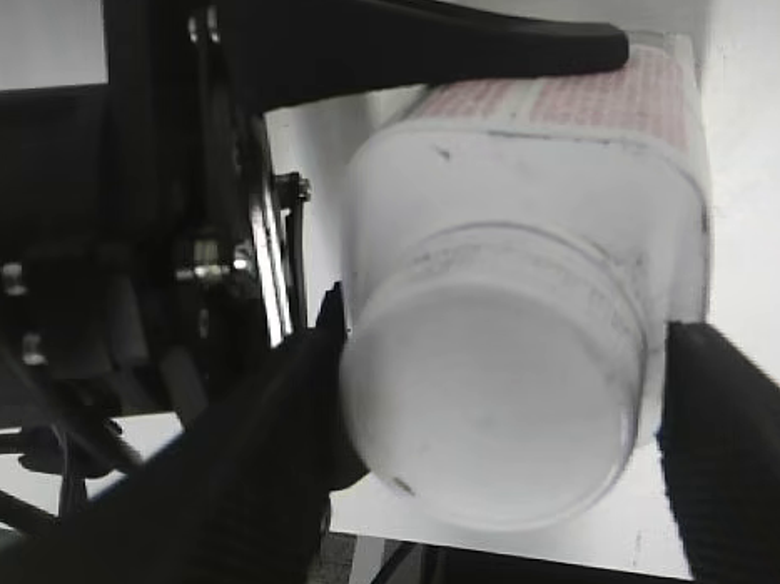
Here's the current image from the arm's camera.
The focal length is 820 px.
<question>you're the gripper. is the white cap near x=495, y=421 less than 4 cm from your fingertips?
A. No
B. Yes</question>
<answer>B</answer>
